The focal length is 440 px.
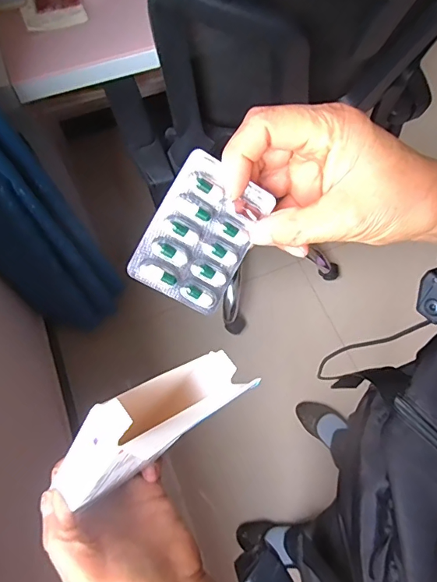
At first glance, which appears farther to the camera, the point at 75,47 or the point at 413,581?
the point at 75,47

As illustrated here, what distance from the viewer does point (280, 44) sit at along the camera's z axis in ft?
1.505

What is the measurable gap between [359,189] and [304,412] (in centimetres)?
111.6

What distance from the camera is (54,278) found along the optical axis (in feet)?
3.441

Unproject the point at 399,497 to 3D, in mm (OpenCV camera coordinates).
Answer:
(115, 131, 287)

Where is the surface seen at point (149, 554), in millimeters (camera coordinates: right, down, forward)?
(-43, 164, 286)

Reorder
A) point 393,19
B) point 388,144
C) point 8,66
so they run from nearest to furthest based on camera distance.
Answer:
point 388,144 < point 393,19 < point 8,66

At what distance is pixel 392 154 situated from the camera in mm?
220

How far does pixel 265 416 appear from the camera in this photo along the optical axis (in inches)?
49.12

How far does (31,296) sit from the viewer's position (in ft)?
3.690

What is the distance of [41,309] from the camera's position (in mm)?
1172

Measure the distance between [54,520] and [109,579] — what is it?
4.6 centimetres

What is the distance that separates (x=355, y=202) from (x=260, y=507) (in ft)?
3.701

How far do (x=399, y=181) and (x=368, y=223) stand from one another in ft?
0.086

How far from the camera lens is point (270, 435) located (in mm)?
1237

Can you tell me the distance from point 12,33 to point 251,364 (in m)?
0.972

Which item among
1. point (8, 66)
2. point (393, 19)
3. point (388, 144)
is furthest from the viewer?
point (8, 66)

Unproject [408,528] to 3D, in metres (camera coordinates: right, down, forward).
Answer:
(0.115, 0.143, 0.274)

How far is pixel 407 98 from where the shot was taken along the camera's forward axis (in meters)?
0.778

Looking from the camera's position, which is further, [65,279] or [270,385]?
[270,385]

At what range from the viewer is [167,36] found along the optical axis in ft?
1.469

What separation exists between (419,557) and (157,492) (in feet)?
0.586

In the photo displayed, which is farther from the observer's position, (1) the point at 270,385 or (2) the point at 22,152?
(1) the point at 270,385
